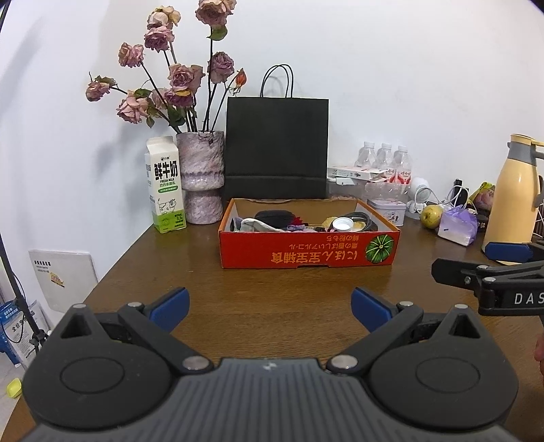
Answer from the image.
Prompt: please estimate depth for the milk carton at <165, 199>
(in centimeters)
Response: Somewhere near 57.3 cm.

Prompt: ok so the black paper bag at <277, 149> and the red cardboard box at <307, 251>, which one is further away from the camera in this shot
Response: The black paper bag is more distant.

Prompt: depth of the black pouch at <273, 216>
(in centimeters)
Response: Close to 46.6 cm.

